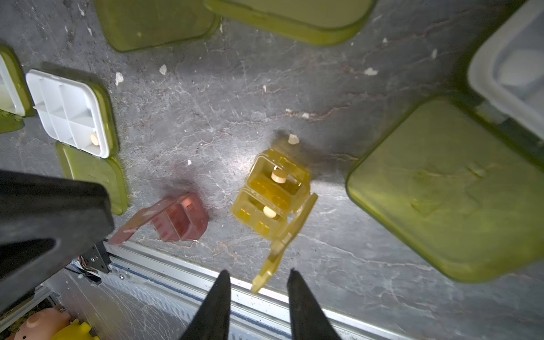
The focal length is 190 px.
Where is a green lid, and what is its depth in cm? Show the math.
Position in the image: (85, 168)
Edges: (56, 143), (127, 197)
Apparent span = sqrt((127 - 56)^2 + (197 - 143)^2) = 89 px
Actual span: about 10.4 cm
Distance from the camera = focal length * actual span / apparent span = 190 * 10.4 / 89 = 22.2 cm
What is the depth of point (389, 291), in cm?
15.5
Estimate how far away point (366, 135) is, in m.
0.118
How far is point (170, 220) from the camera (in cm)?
17.6
